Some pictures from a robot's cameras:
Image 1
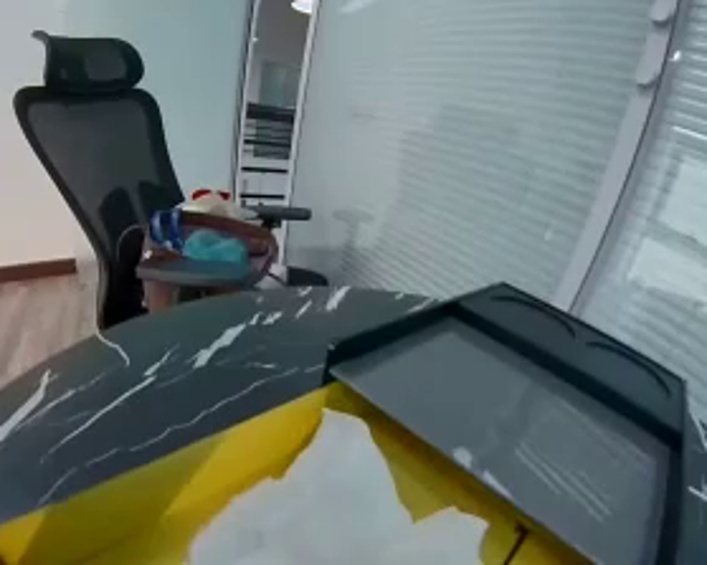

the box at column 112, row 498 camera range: 13cm.
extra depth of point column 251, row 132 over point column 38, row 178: 69cm.
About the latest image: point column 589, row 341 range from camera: 31cm.
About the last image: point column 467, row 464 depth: 17cm.
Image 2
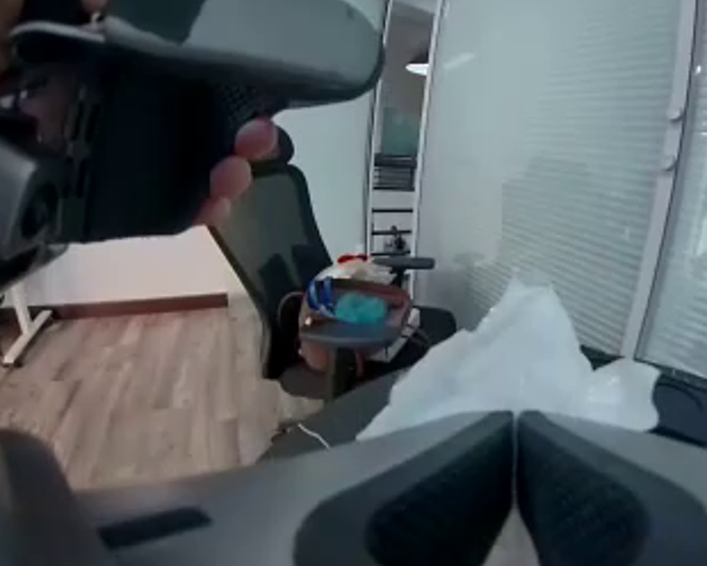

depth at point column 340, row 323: 91cm.
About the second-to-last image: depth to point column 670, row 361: 44cm.
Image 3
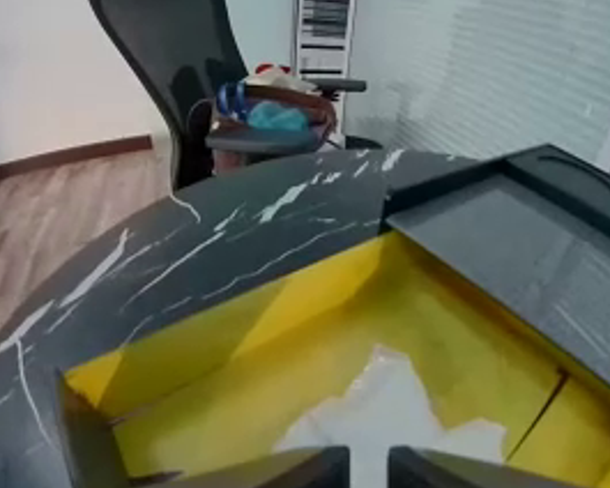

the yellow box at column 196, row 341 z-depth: 17cm.
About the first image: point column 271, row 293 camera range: 44cm.
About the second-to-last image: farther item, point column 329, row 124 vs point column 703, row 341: Point column 329, row 124.
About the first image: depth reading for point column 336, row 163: 115cm.
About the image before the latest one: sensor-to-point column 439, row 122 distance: 122cm.
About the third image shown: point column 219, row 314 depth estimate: 17cm.
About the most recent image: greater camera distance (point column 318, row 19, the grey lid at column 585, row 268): Point column 318, row 19.
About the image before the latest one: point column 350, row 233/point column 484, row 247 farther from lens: Point column 350, row 233.
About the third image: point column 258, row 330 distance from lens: 19cm.
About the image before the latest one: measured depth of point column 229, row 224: 99cm.
